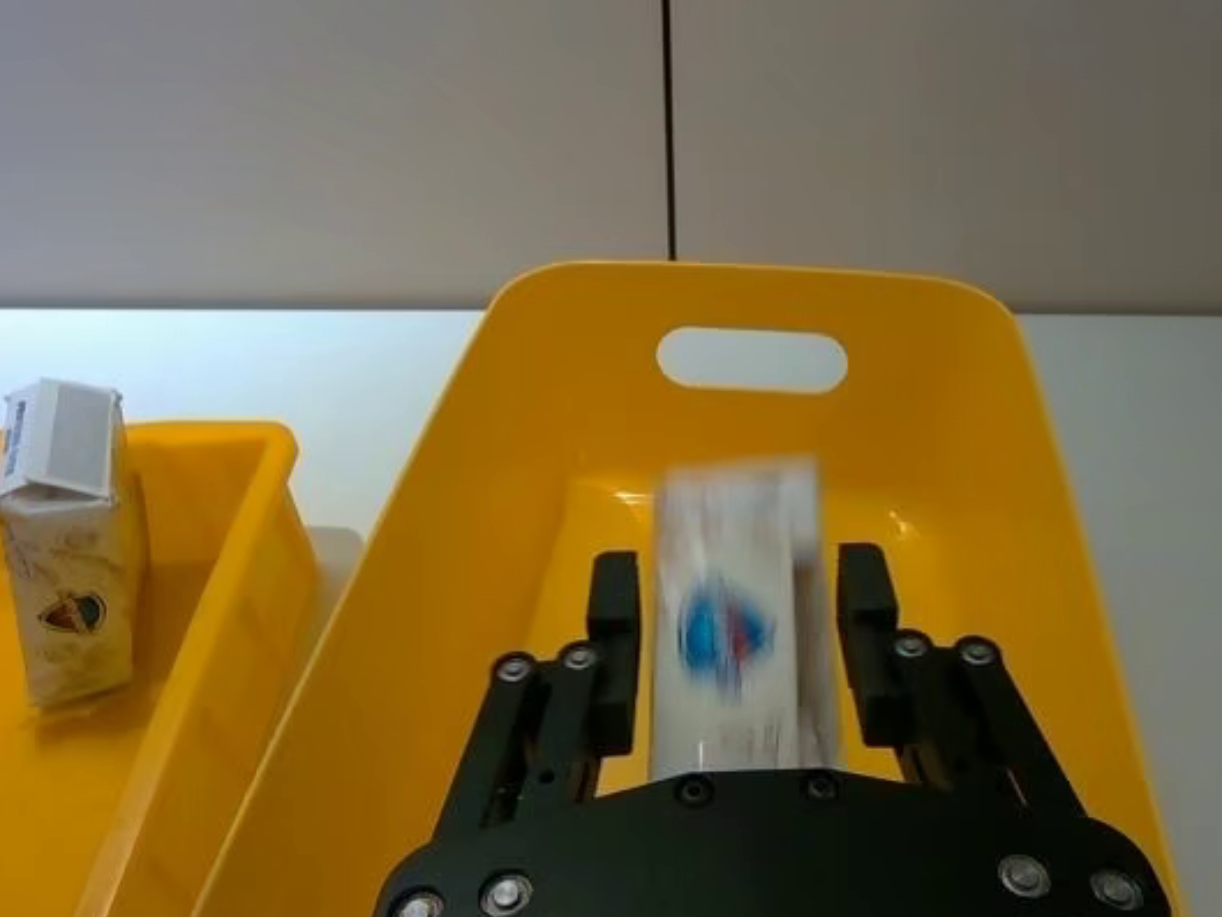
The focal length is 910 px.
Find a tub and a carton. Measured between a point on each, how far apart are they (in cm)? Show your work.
Tub: pixel (423, 590), depth ≈ 28.5 cm
Carton: pixel (70, 541), depth ≈ 29.5 cm
Offset in the image plane ≈ 12.0 cm
Depth offset = 29.5 − 28.5 = 1.0 cm
Total distance = √(offset in the image plane² + depth offset²) = √(12.0² + 1.0²) = 12.0 cm
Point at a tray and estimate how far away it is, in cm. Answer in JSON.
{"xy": [239, 590], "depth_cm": 30.6}
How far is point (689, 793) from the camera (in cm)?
12.0
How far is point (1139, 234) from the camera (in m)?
0.50
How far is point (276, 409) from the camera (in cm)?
48.2
